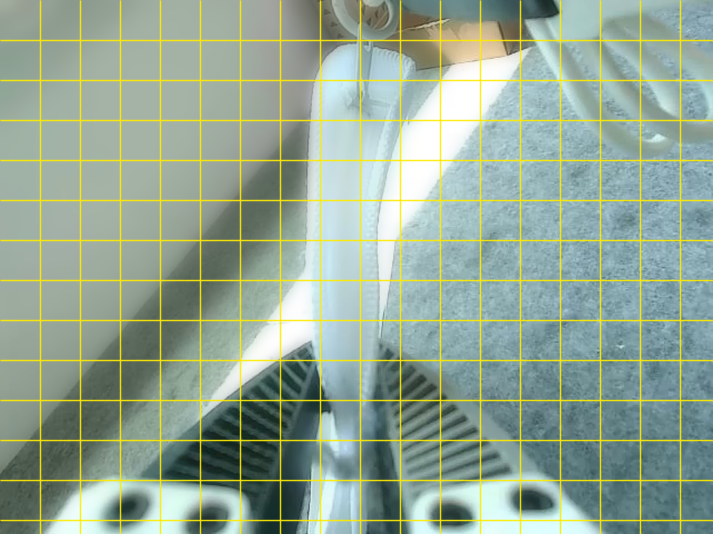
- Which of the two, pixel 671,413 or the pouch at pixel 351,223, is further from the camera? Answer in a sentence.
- Looking at pixel 671,413 and the pouch at pixel 351,223, the one further back is pixel 671,413.
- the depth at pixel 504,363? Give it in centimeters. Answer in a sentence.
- The depth at pixel 504,363 is 27.8 centimeters.
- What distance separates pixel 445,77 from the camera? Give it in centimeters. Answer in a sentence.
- From where the picture was taken, pixel 445,77 is about 51.0 centimeters away.
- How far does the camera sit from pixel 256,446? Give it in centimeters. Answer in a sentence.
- Pixel 256,446 appears at a camera distance of 9.3 centimeters.
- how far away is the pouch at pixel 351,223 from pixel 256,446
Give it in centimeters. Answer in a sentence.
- The distance of pixel 256,446 from the pouch at pixel 351,223 is about 5.8 centimeters.
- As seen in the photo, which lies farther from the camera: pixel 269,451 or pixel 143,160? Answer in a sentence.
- Comparing pixel 143,160 and pixel 269,451, the more distant object is pixel 143,160.
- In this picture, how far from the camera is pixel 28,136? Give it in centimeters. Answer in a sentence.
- The camera sees pixel 28,136 at a depth of 41.7 centimeters.
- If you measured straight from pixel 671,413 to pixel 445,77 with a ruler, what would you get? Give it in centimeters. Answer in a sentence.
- The Euclidean distance from pixel 671,413 to pixel 445,77 measures 38.7 centimeters.
